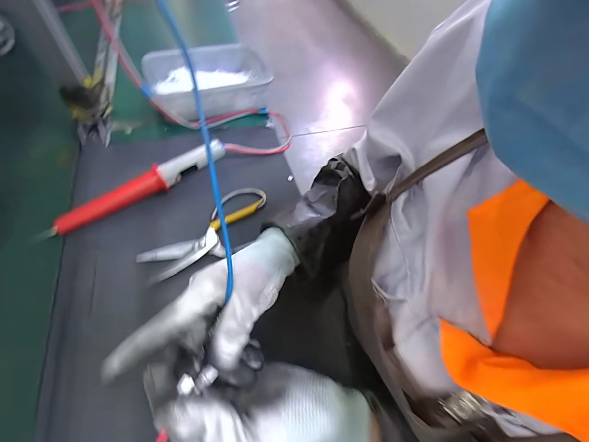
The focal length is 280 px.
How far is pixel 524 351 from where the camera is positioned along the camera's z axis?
0.16 meters

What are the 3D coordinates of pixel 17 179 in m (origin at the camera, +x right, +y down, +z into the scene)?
(-0.449, -0.067, 0.459)

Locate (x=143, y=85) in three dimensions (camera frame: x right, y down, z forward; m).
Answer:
(-0.244, -0.219, 0.457)

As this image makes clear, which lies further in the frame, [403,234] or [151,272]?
[151,272]

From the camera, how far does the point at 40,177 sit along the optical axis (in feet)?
1.54

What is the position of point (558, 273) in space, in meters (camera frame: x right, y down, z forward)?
(0.133, 0.027, 0.143)

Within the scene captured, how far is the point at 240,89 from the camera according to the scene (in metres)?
0.52

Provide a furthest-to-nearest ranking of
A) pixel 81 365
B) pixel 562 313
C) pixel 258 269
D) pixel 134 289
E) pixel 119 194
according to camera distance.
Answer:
pixel 119 194 → pixel 134 289 → pixel 81 365 → pixel 258 269 → pixel 562 313

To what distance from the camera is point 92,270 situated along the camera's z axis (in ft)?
1.12

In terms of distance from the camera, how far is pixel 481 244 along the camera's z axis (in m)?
0.17

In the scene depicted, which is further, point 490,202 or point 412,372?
point 412,372

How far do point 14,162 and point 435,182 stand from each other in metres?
0.60

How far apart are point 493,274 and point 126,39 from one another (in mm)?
1096

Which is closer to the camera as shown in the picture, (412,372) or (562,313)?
(562,313)

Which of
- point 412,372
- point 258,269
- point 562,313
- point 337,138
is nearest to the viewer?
point 562,313

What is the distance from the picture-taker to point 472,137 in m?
0.17

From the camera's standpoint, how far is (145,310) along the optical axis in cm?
32.6

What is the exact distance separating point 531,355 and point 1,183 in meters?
0.68

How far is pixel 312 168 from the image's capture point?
149.8cm

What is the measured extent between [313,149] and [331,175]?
125.5cm

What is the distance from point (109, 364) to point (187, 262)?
7.38 inches

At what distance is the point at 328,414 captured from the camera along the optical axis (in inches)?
8.06

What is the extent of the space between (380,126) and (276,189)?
10.04 inches
